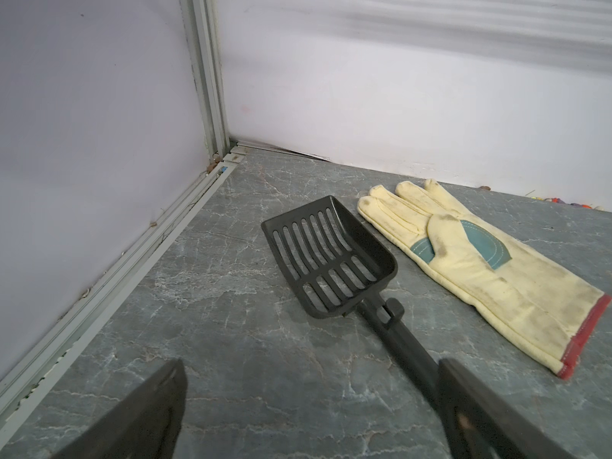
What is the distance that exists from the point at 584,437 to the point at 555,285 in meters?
0.133

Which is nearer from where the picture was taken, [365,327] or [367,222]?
[365,327]

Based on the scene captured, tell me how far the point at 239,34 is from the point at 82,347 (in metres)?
0.410

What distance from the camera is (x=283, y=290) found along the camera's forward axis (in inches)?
9.86

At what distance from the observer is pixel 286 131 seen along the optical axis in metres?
0.454

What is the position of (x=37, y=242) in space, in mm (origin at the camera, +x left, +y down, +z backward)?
(241, 11, -233)

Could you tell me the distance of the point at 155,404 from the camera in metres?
0.080

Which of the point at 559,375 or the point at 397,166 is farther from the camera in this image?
the point at 397,166

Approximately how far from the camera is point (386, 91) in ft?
1.271

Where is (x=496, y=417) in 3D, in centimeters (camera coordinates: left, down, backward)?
(-4.9, 4.5, -6.6)

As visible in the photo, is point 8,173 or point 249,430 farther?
point 8,173

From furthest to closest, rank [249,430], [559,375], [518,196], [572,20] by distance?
[518,196] → [572,20] → [559,375] → [249,430]

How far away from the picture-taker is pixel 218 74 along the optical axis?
41.3 centimetres

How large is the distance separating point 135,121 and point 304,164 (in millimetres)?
233

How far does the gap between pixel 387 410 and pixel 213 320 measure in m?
0.151

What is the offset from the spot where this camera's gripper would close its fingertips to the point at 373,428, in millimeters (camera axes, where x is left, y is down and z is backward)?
(-46, 78, -81)

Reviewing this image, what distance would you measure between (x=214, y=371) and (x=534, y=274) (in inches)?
12.77

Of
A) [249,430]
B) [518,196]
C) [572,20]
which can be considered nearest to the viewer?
[249,430]

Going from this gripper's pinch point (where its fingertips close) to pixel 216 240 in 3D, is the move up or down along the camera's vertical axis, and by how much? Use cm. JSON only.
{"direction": "up", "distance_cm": 3.8}

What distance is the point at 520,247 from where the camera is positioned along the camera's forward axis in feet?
0.976

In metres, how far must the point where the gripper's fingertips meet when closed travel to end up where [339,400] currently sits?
0.116

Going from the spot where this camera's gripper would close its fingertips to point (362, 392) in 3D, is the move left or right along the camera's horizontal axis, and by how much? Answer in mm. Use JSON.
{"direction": "right", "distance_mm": 41}

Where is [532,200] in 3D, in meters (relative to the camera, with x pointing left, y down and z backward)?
(-0.346, -0.041, -0.391)

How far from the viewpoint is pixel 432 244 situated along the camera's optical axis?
11.33 inches

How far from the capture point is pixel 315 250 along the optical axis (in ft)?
0.918

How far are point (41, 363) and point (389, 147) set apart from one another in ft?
1.583

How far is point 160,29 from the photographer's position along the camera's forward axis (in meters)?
0.322
